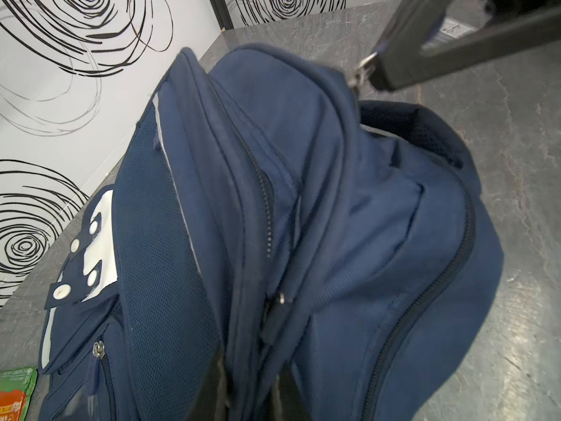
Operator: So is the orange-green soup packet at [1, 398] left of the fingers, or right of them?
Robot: left
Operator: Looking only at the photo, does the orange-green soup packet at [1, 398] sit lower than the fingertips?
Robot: yes
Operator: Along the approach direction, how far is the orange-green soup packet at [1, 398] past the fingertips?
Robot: 4.9 in
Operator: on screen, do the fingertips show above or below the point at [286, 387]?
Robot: above
